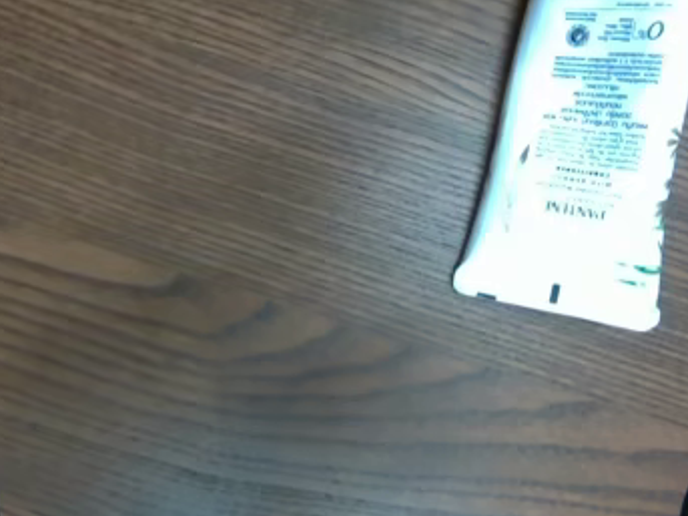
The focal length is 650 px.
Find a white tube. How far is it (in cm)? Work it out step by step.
Pixel: (562, 255)
Edges: (505, 97), (680, 122)
Span in the image = sqrt((680 - 505)^2 + (122 - 97)^2) = 177 px
Real span: about 6.1 cm
Distance from the camera = focal length * real span / span in the image = 650 * 6.1 / 177 = 22.4 cm
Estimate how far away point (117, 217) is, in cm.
27.0
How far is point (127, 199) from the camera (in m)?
0.270
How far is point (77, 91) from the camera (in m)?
0.267
